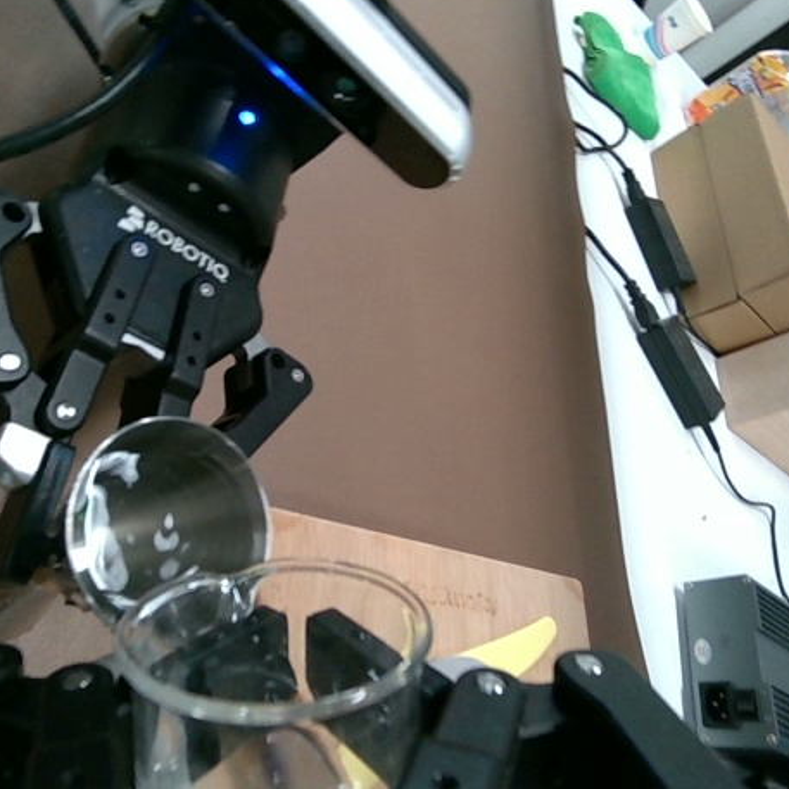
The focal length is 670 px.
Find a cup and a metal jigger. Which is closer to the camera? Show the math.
Cup: at (273, 675), depth ≈ 12.3 cm
Metal jigger: at (166, 504), depth ≈ 16.3 cm
Compare the depths: 12.3 < 16.3
Answer: cup
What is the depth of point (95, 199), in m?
0.184
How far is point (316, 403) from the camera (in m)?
0.360
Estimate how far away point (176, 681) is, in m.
0.118
